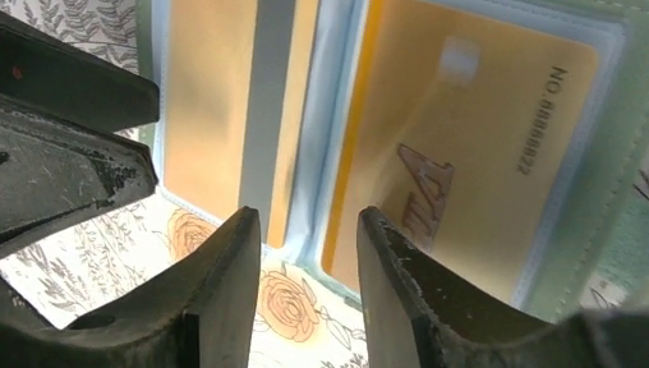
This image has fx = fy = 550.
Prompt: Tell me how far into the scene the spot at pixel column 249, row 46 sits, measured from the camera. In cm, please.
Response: 15.6

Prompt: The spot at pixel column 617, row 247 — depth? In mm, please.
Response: 129

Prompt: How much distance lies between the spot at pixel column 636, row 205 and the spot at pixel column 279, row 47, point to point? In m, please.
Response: 0.096

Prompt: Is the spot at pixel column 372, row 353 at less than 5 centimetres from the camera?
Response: No

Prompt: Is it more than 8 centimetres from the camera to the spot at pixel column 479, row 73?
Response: Yes

